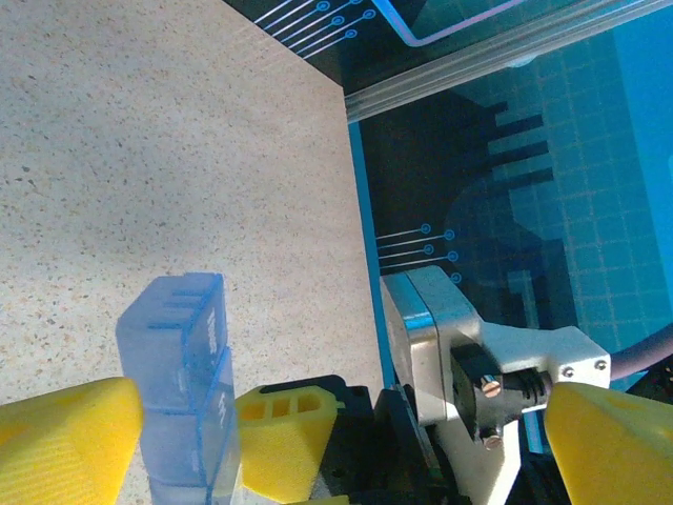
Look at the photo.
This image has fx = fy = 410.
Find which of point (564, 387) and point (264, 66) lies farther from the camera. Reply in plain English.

Probably point (264, 66).

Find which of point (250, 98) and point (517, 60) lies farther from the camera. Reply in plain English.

Probably point (517, 60).

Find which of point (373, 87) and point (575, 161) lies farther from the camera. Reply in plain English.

Probably point (373, 87).

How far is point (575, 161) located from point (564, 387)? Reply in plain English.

Around 61.7cm.

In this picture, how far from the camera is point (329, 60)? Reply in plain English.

Its depth is about 64.3cm.

